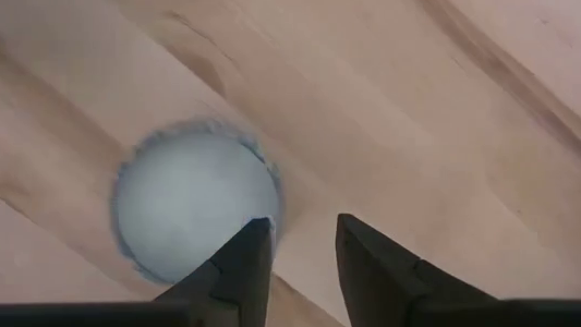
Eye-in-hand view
### How far from the camera would you say the white round candle near (x=194, y=198) is (centimetres)? Answer in JSON.
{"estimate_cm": 14.7}

### Which is at less depth: pixel (x=205, y=313) or pixel (x=31, y=183)? Answer in JSON.
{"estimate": "pixel (x=205, y=313)"}

### Would you say pixel (x=496, y=283) is behind pixel (x=28, y=47), depth-wise, from the camera's view? Answer in JSON.
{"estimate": true}

### What is the distance between the camera and pixel (x=396, y=15) (centimetres)? Answer in JSON.
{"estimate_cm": 15.4}

### Range to pixel (x=7, y=121) (centimetres)? Answer in JSON.
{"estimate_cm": 13.9}

### Checking: how far is pixel (x=496, y=283) from the white round candle near (x=194, y=198) (centimetres)? Answer in JSON.
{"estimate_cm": 15.0}

### how far away is pixel (x=313, y=256) from the camera in this shot
(in centimetres) Answer in JSON.
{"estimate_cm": 16.2}

### How far is pixel (x=31, y=183) located from pixel (x=205, y=313) (centimetres)? Answer in JSON.
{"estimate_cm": 14.8}

